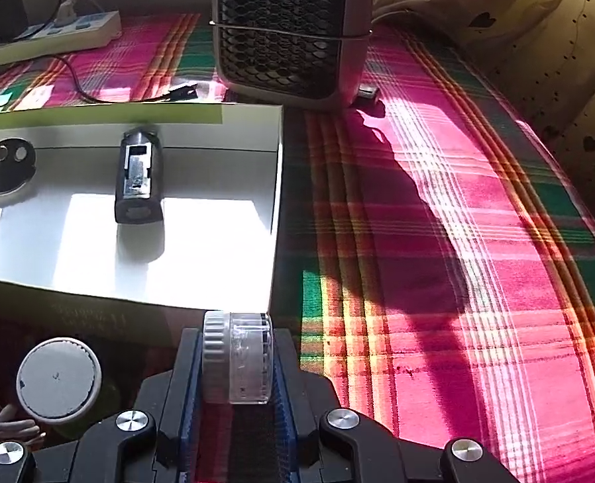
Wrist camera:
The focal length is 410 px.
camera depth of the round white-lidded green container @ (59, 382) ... 0.118 metres
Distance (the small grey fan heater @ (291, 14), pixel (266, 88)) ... 0.062 metres
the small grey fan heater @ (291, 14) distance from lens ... 0.245 metres
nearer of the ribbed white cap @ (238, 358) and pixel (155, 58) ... the ribbed white cap @ (238, 358)
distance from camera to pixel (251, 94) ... 0.302 metres
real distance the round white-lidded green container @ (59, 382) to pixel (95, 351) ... 0.041 metres
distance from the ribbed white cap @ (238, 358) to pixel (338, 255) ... 0.114 metres
